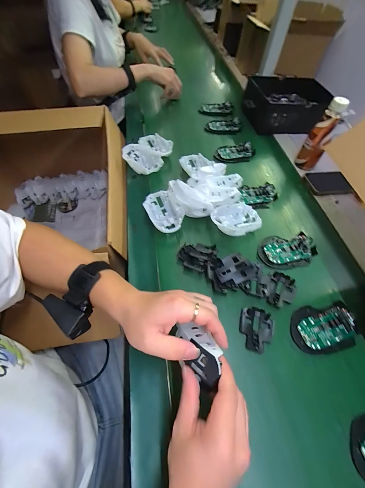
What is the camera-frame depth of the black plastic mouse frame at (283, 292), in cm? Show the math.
Edges: (279, 272), (279, 308)
True size across the line of sight ≈ 6.4 cm
Size in pixels = 308 - 272 = 36 px
Focal length ≈ 220 px
Depth = focal length * true size / size in pixels = 220 * 6.4 / 36 = 39.1 cm
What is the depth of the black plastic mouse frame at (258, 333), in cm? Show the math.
Edges: (256, 307), (256, 352)
True size across the line of sight ≈ 7.2 cm
Size in pixels = 352 - 307 = 45 px
Depth = focal length * true size / size in pixels = 220 * 7.2 / 45 = 35.2 cm
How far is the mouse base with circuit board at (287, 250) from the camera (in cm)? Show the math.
Edges: (257, 255), (316, 247)
True size across the line of sight ≈ 11.6 cm
Size in pixels = sqrt((316 - 257)^2 + (255 - 247)^2) = 60 px
Depth = focal length * true size / size in pixels = 220 * 11.6 / 60 = 42.5 cm
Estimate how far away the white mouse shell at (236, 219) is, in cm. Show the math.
Edges: (211, 219), (261, 219)
True size across the line of sight ≈ 10.6 cm
Size in pixels = 261 - 211 = 50 px
Depth = focal length * true size / size in pixels = 220 * 10.6 / 50 = 46.6 cm
